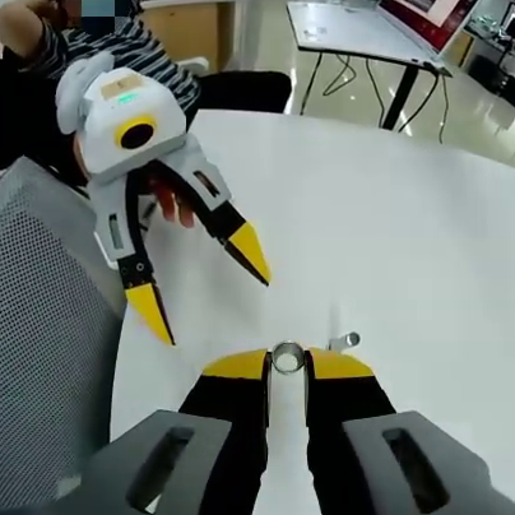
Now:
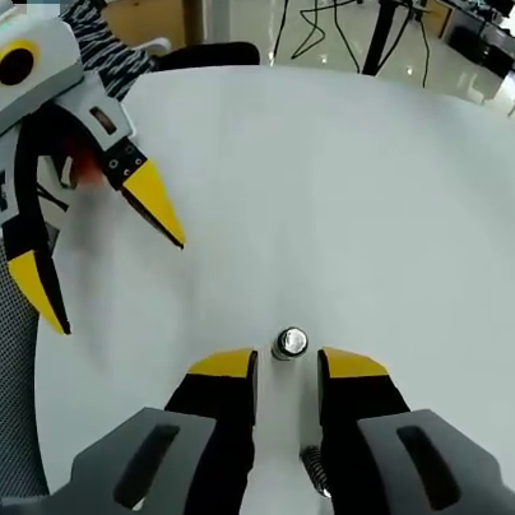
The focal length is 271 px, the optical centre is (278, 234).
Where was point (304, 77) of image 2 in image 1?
[337, 132]
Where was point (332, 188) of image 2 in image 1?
[358, 237]
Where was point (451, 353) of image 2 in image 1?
[434, 363]
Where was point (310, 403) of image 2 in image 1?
hidden
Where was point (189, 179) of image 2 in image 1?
[252, 220]
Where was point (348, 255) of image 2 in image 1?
[367, 288]
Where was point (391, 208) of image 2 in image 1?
[401, 254]
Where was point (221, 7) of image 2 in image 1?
[253, 24]
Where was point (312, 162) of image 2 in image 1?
[345, 215]
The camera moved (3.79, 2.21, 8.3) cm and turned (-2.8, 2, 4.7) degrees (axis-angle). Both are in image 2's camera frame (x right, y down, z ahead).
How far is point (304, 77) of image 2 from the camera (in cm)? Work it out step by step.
Match in image 1: (337, 132)
Lens distortion: too large to triangulate
Estimated depth ~ 33.6 cm
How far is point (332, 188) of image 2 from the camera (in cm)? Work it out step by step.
Match in image 1: (358, 237)
Lens distortion: small
Without the rotation = (358, 237) rotated by (2.8, -2, -4.7) degrees = (347, 218)
Shift in y = 218 - 188 = 30 px
Pixels from centre = 218 - 234 = -16 px
Depth = (focal length * move down - pixels from centre * move ahead) / shift = (271 * 2.21 - (-16) * 8.3) / 30 = (598.91 - (-132.8)) / 30 = 731.71 / 30 = 24.4 cm
